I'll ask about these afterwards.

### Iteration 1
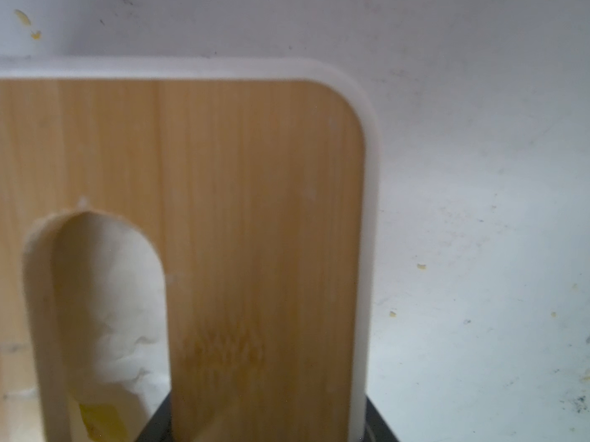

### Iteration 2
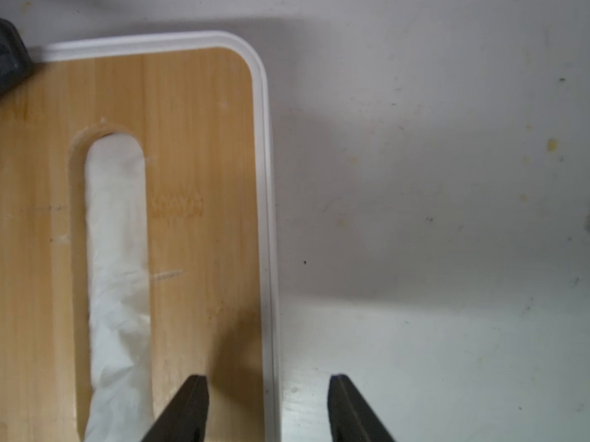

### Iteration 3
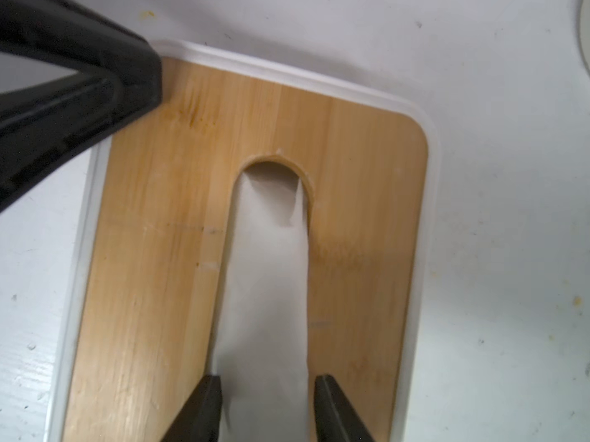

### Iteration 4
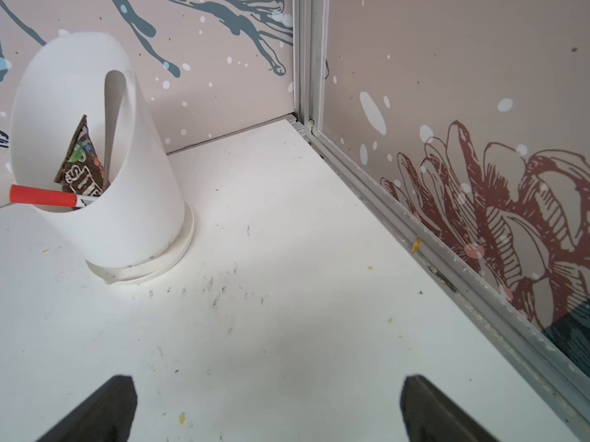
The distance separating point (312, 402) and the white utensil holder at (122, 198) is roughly 20.7 centimetres.
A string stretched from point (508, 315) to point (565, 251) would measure 7.2 centimetres.
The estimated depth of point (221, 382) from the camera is 21.4 centimetres.
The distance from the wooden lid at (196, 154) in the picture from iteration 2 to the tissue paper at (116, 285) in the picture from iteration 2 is 6.1 centimetres.
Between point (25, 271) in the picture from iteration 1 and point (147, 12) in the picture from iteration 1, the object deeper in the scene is point (147, 12) in the picture from iteration 1.
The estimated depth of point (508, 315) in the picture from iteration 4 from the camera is 30.1 centimetres.
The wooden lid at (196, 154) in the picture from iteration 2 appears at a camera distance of 10.2 centimetres.
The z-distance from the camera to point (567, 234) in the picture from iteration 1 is 16.8 centimetres.
